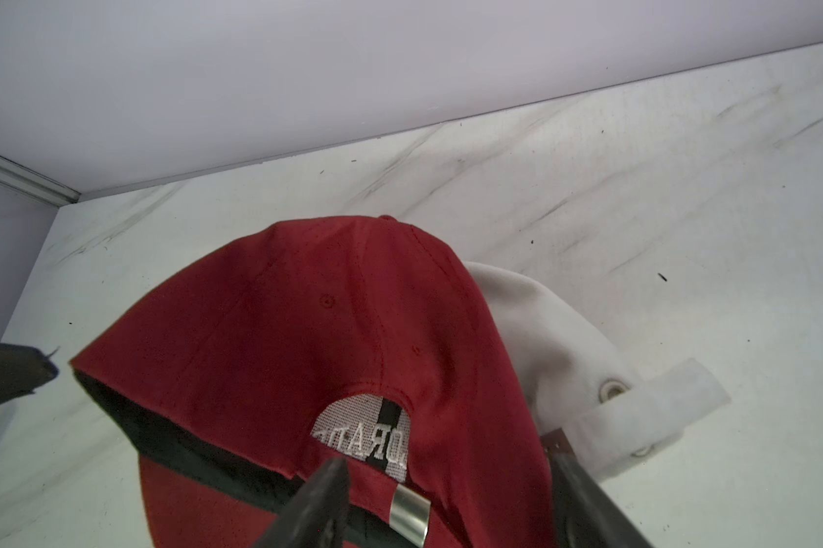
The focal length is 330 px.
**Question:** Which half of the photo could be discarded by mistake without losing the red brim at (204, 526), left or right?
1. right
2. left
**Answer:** 1

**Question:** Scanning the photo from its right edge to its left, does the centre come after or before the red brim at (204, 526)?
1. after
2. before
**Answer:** 2

